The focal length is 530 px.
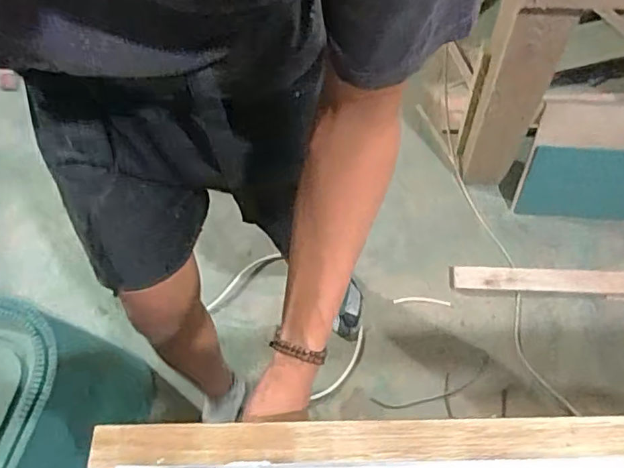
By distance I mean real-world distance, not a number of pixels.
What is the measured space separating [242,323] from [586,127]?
110.8 centimetres

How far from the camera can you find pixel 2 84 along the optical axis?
1.596 meters

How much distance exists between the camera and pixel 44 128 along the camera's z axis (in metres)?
0.593

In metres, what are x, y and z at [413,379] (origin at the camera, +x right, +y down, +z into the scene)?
(0.239, 0.344, 1.246)

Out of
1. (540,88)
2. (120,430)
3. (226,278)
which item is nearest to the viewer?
(120,430)

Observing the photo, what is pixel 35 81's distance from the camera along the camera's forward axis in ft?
1.856

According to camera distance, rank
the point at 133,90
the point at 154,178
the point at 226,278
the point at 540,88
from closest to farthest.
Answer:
the point at 133,90
the point at 154,178
the point at 540,88
the point at 226,278

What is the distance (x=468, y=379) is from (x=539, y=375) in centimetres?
16.4

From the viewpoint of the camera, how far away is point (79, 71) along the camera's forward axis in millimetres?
375

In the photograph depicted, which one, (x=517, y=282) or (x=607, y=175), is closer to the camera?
(x=517, y=282)

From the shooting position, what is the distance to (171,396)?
1315 mm

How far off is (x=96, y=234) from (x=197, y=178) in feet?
0.442

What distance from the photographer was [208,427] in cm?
41.0

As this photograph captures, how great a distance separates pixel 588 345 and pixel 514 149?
1.631ft

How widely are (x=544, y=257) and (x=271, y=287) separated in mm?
711

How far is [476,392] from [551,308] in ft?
0.930

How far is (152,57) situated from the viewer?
1.357ft

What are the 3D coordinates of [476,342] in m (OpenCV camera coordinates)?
(0.399, 0.262, 1.265)

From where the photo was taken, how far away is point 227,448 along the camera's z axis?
0.398m

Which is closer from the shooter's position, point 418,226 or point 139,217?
point 139,217

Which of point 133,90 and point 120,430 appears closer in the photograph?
point 120,430

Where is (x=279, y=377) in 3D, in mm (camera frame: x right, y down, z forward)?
(-26, 117, 439)

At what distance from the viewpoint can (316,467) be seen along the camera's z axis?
0.384 meters
